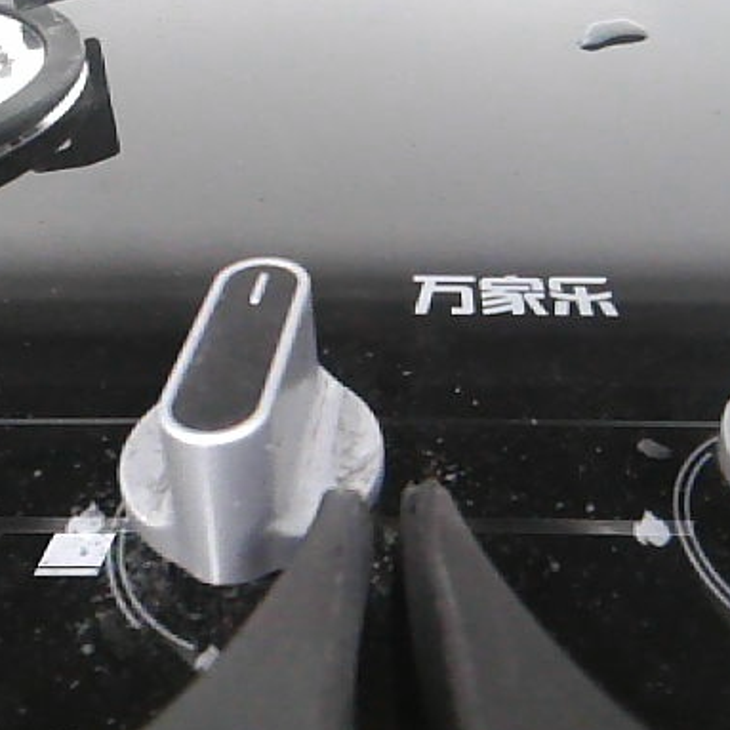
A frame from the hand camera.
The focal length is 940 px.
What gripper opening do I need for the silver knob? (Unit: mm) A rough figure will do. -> About 37 millimeters.
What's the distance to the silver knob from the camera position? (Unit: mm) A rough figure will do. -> About 126 millimeters.
